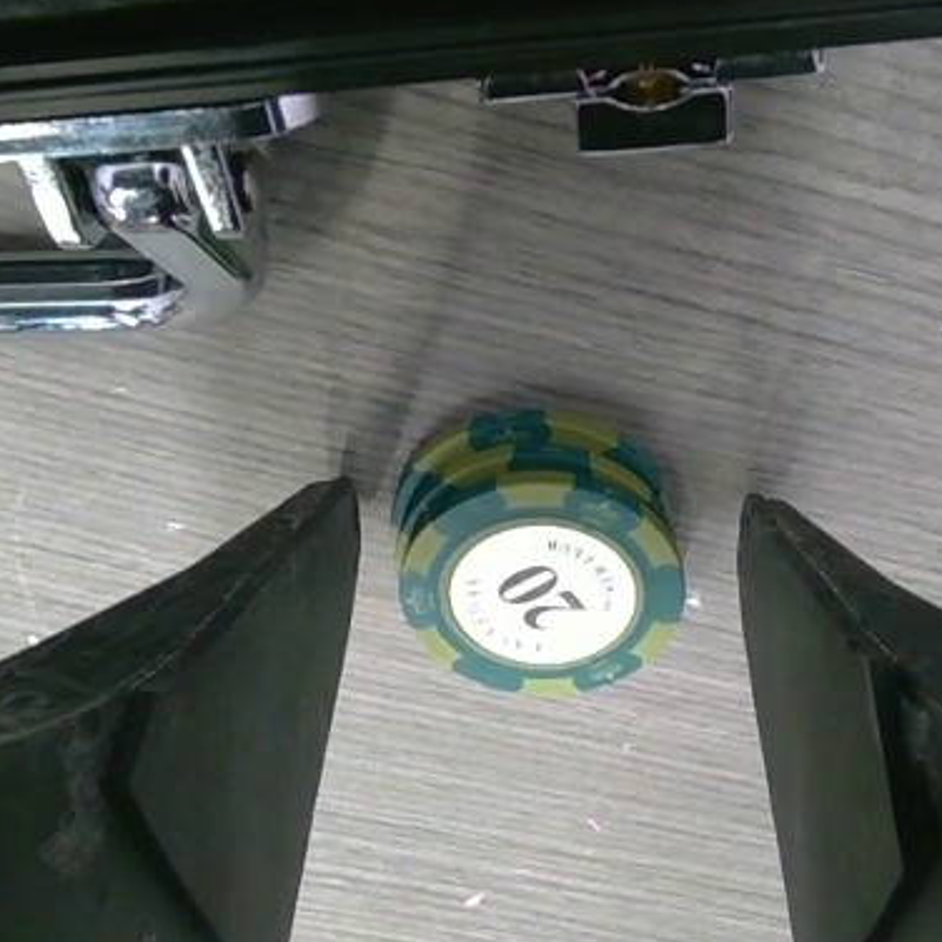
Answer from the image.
Which one is more distant from the lens: the chip at [544, 592] or the silver latch at [647, 108]?
The chip.
How far apart, point to point, are the chip at [544, 592] and the silver latch at [647, 108]?
Roughly 7.5 centimeters.
Quick check: width of the chip at [544, 592]?
Roughly 3.6 centimeters.
